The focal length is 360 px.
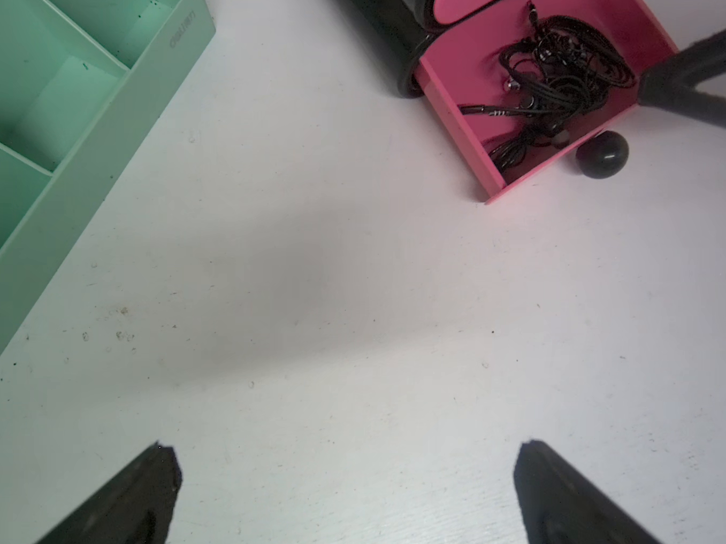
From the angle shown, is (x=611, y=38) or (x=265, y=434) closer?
(x=265, y=434)

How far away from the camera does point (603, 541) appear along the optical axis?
0.224 ft

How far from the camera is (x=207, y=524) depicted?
0.704 feet

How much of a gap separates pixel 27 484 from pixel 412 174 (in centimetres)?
30.7

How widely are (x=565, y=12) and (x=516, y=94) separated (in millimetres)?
83

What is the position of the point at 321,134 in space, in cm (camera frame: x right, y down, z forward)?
(-3.2, -9.9, 27.0)

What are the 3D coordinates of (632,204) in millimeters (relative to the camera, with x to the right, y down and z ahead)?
(201, -48, 276)

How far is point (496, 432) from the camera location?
0.777ft

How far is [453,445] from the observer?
0.23 meters

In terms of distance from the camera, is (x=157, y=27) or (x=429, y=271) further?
(x=157, y=27)

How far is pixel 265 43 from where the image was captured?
283 mm

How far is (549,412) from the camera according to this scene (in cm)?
24.1

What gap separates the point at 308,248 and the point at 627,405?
0.763ft

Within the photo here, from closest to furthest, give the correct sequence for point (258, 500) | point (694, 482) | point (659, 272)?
1. point (258, 500)
2. point (694, 482)
3. point (659, 272)

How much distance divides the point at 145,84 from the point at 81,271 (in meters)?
0.13

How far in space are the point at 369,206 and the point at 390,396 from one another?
0.405 feet

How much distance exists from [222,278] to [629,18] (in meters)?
0.34

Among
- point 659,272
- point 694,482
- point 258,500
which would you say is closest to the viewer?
point 258,500

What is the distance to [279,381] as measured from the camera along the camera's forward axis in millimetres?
233

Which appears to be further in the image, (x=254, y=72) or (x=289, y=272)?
(x=254, y=72)

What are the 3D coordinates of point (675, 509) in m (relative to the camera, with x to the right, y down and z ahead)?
(0.192, 0.136, 0.235)

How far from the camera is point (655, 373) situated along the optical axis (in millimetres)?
252

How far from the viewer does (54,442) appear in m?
0.22
